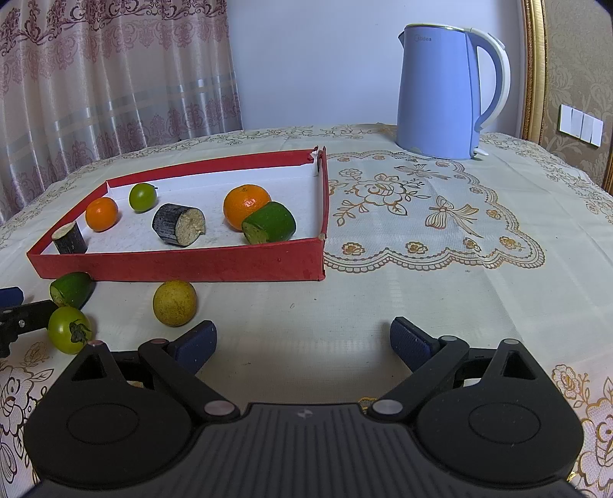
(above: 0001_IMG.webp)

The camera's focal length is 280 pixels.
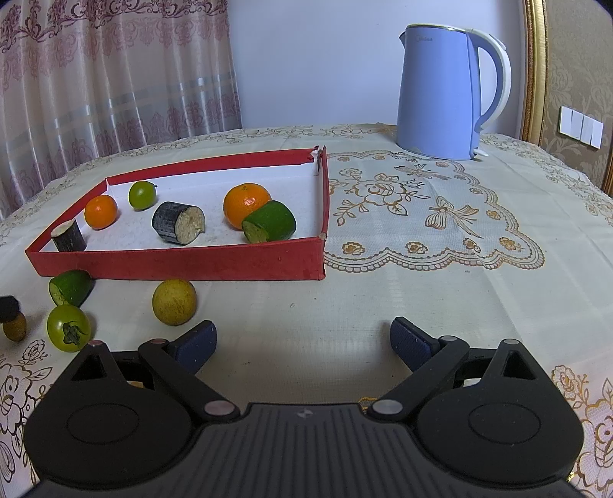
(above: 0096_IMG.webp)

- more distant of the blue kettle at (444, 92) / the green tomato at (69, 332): The blue kettle
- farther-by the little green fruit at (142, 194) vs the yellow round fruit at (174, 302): 12.8 centimetres
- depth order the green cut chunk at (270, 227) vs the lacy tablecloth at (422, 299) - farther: The green cut chunk
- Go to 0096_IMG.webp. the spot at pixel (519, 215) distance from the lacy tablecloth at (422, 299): 19.4 centimetres
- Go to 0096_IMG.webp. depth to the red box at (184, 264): 18.4 centimetres
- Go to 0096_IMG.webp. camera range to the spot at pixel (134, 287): 19.5 centimetres
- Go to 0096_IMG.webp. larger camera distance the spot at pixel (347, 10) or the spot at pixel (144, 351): The spot at pixel (347, 10)
